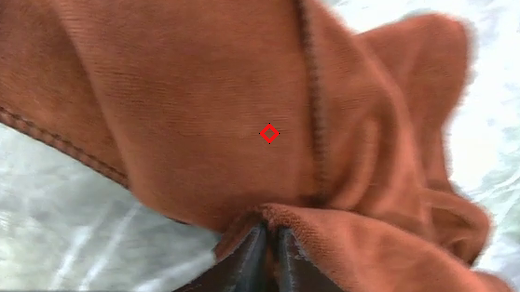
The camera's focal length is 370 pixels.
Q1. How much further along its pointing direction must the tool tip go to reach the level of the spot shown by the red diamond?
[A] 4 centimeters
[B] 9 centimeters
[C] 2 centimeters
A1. [A]

